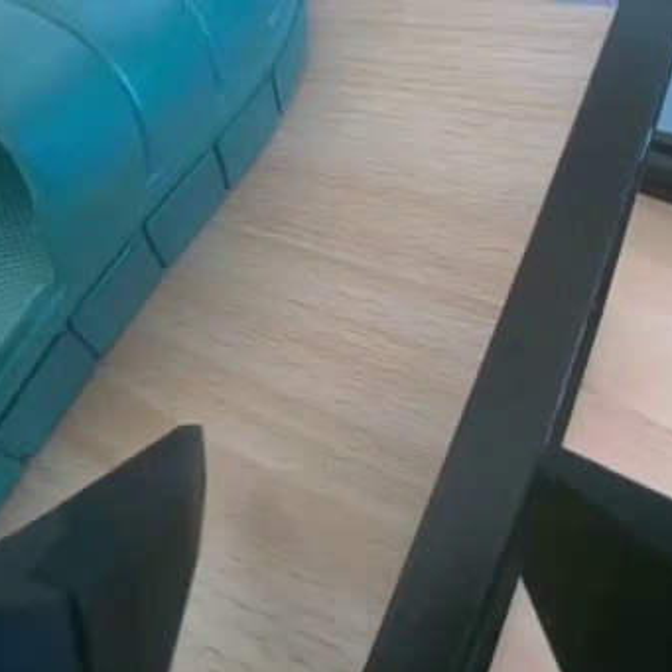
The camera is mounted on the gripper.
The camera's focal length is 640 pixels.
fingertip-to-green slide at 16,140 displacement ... 5.5 cm left, then 5.2 cm up, then 0.9 cm forward
